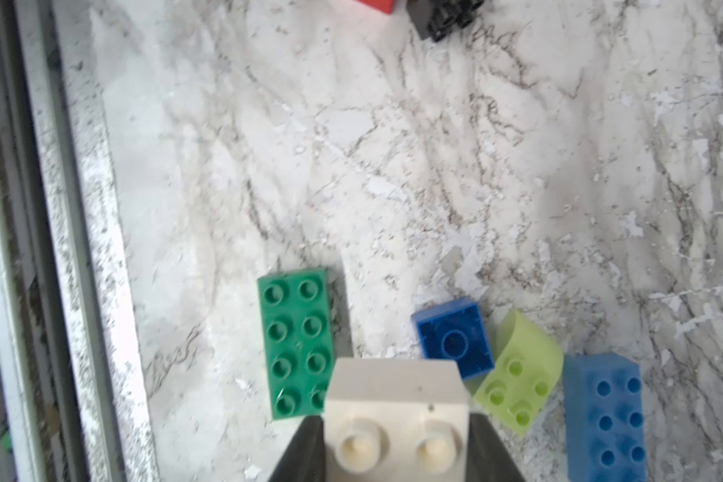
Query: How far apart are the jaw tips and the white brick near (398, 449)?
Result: about 1.6 centimetres
